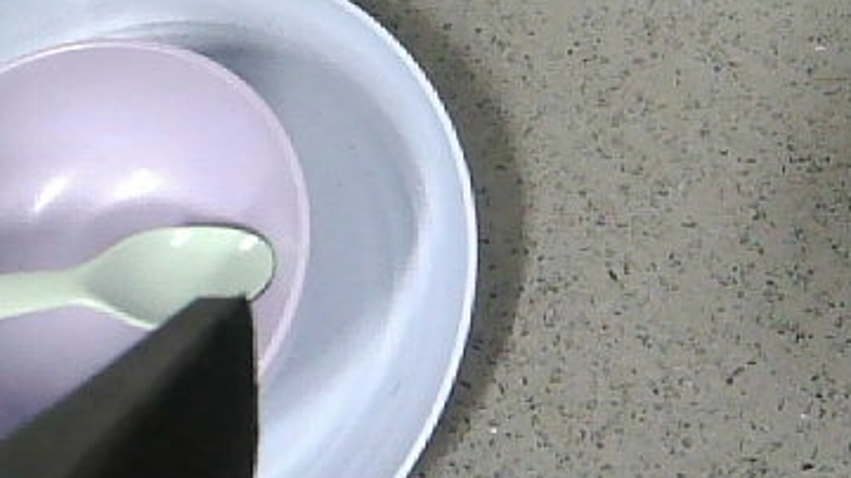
For the longest reach from an image edge to the bowl at pixel column 79, row 147, should the arm enter from the left or right edge?
Right
To bring the bowl at pixel column 79, row 147 to the middle of the view, should the image content be dragged left or right?
Right
